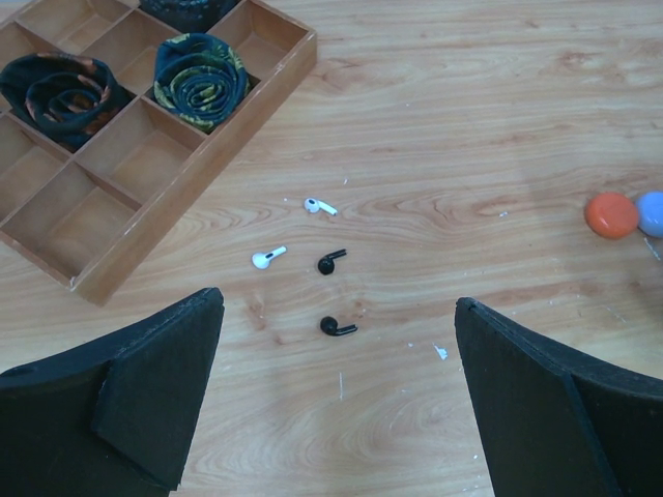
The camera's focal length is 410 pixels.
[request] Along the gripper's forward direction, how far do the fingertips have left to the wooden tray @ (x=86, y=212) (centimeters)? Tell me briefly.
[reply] To be level with the wooden tray @ (x=86, y=212), the gripper must still advance 18.7 centimetres.
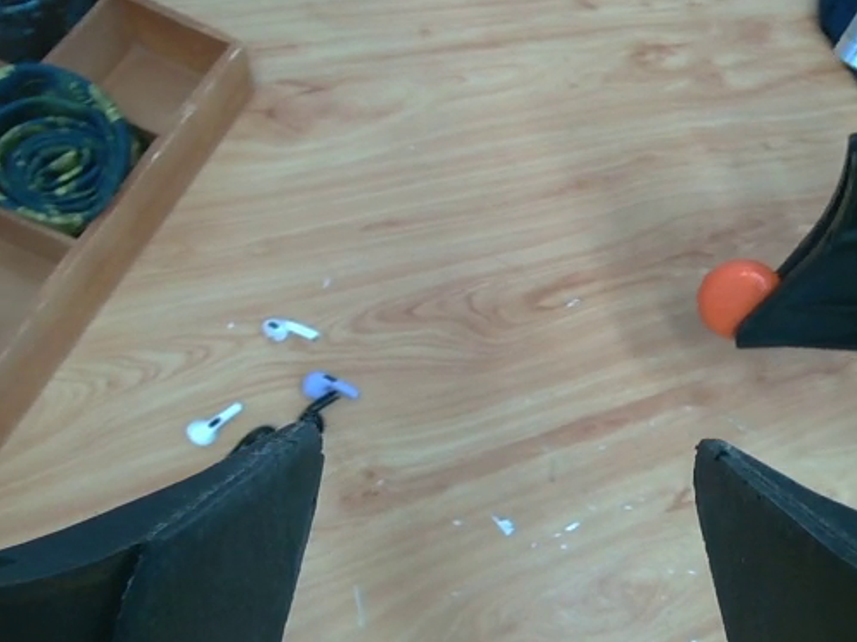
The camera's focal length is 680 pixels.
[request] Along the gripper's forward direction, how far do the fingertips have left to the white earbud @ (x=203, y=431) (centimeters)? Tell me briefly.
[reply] To be level with the white earbud @ (x=203, y=431), the gripper must still advance 12.7 centimetres.
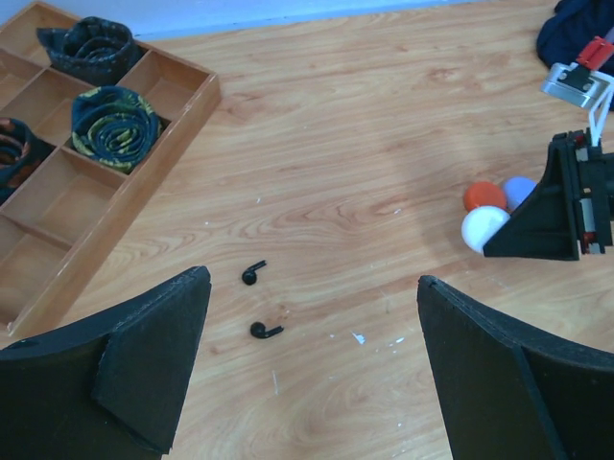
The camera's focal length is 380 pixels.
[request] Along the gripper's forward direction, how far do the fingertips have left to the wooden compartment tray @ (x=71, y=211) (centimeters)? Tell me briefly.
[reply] To be level with the wooden compartment tray @ (x=71, y=211), the gripper must still advance 19.1 centimetres.
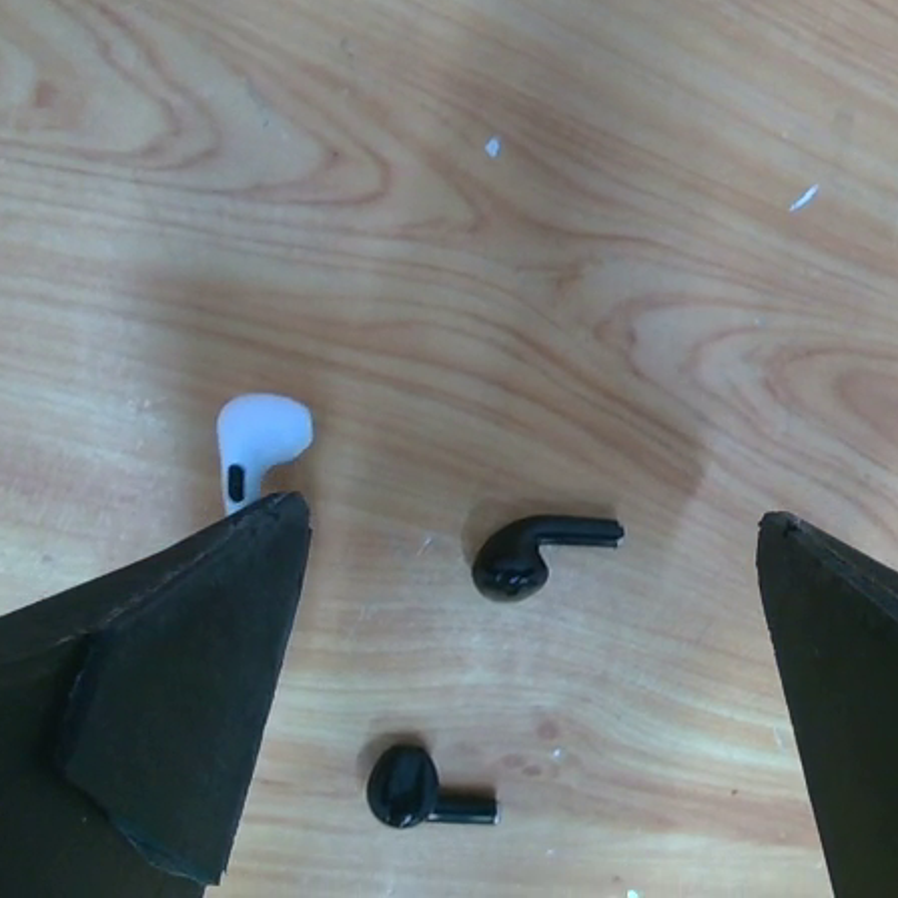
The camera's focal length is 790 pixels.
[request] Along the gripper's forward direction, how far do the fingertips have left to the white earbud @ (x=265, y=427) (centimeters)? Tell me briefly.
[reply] To be level with the white earbud @ (x=265, y=427), the gripper must still advance 0.7 centimetres.
